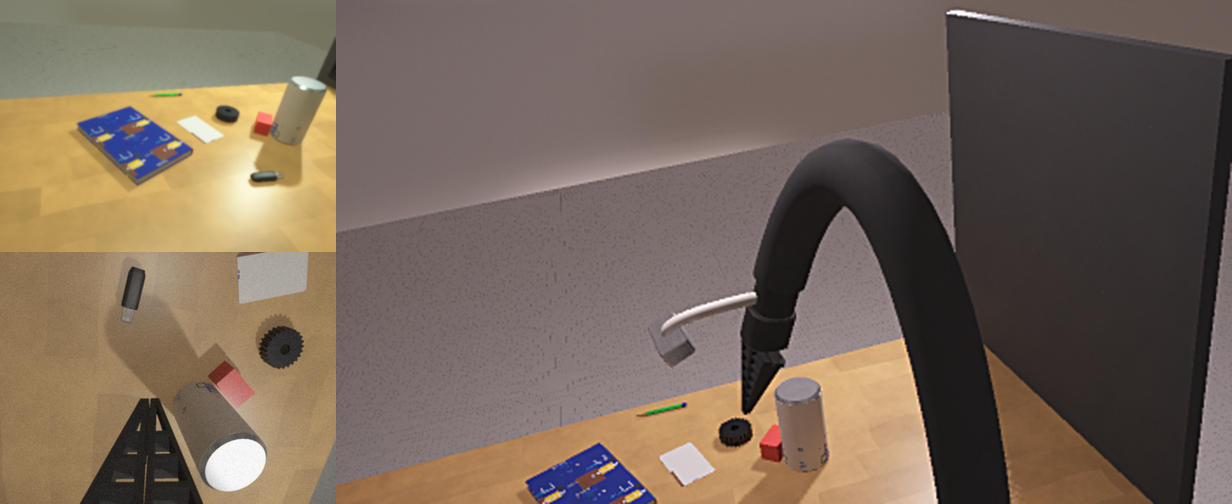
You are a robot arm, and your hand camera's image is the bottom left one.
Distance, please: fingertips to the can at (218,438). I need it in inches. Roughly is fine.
~4 inches.
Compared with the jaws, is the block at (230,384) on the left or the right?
Right.
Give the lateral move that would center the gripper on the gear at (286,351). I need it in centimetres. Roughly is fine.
Right by 16 centimetres.
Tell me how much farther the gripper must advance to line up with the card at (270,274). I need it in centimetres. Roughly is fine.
~21 centimetres.
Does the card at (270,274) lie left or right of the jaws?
Right.
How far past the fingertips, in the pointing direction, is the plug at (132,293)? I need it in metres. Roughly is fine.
~0.17 metres.
